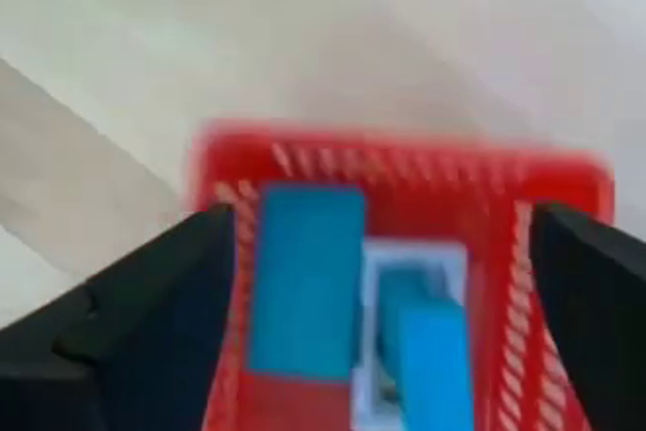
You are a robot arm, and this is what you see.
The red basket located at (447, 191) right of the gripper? Yes.
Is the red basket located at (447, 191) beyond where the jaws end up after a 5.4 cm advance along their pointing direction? Yes.
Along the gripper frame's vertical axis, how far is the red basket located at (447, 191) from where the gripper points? 4.5 cm down.
